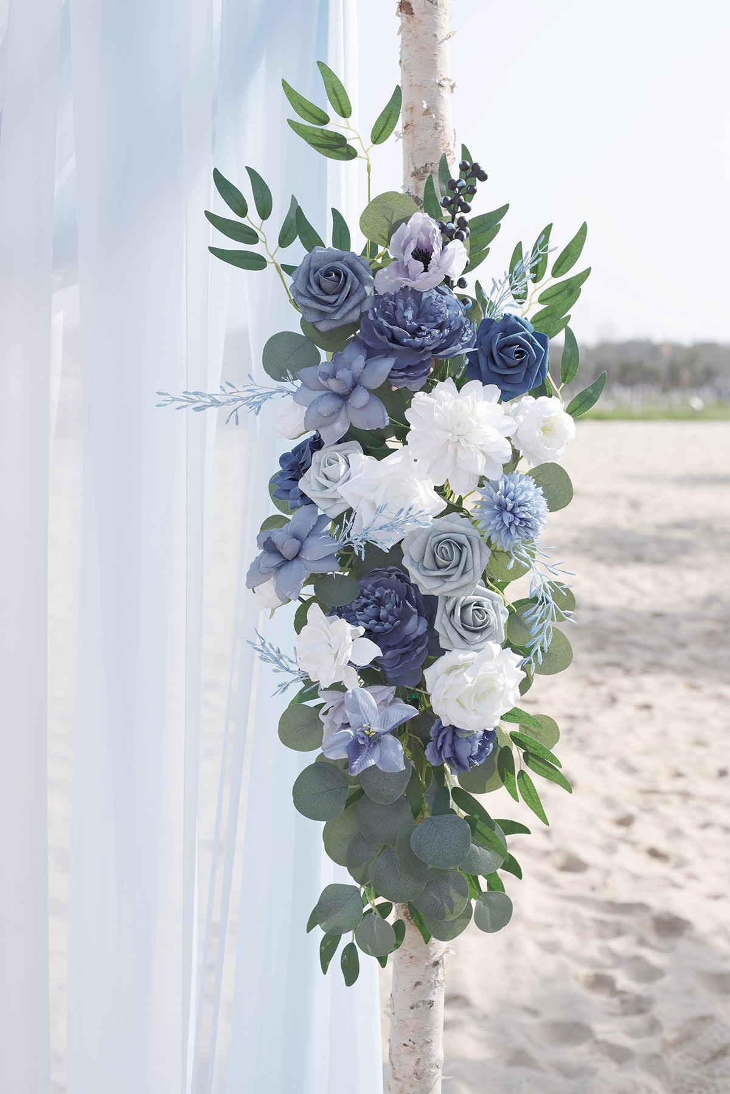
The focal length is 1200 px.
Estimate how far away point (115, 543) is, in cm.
117.6
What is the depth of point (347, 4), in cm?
126.9
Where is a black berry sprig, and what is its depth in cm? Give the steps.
Position in the image: (460, 205)
Edges: (446, 284), (468, 160)
Size in the image = sqrt((468 - 446)^2 + (284 - 160)^2) = 126 px
Real size: about 11.2 cm
Depth = focal length * real size / size in the image = 1200 * 11.2 / 126 = 106.7 cm
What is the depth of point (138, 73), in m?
1.173
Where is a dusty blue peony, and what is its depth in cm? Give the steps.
Position in the image: (415, 332)
Edges: (364, 341), (468, 319)
Size in the image = sqrt((468 - 364)^2 + (341 - 319)^2) = 106 px
Real size: about 9.1 cm
Depth = focal length * real size / size in the image = 1200 * 9.1 / 106 = 103.0 cm
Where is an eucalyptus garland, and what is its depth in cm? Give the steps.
Position in the image: (408, 535)
Edges: (395, 89), (428, 935)
Size in the image = sqrt((428 - 395)^2 + (935 - 89)^2) = 847 px
Real size: about 74.3 cm
Depth = focal length * real size / size in the image = 1200 * 74.3 / 847 = 105.3 cm
